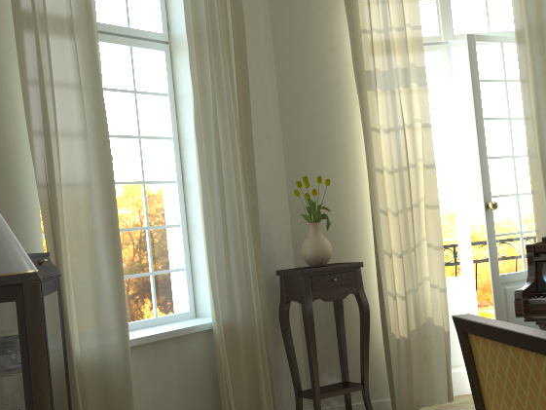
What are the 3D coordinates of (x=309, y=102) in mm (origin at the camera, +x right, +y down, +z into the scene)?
(266, -733, 6205)

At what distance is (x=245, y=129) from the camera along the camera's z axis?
5585mm

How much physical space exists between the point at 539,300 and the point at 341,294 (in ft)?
4.44

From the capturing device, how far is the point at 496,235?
6.39 meters

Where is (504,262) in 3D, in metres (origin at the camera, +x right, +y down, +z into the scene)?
(1.73, 0.43, 6.41)

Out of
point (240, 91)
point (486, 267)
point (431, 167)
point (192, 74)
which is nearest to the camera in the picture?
point (192, 74)

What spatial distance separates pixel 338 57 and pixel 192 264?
1842mm

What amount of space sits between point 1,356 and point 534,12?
470 centimetres

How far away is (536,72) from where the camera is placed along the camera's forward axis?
621 cm

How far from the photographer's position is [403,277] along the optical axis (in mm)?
5997

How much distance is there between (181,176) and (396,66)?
173 centimetres

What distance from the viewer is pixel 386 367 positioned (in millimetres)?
6056

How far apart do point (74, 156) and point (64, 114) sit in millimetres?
220

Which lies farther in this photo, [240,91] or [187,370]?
[240,91]

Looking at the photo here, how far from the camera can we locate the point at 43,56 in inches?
172

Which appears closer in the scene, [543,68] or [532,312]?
[532,312]

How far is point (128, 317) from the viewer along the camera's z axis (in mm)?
5288

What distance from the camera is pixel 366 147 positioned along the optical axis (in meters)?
6.06

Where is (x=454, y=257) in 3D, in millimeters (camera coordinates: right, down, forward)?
(1390, 404, 6609)

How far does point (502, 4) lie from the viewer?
6.75 m

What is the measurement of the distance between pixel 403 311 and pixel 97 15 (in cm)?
283

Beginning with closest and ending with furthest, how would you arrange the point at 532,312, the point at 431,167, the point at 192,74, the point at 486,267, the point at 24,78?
the point at 24,78 → the point at 532,312 → the point at 192,74 → the point at 431,167 → the point at 486,267

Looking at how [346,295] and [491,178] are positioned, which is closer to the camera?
[346,295]
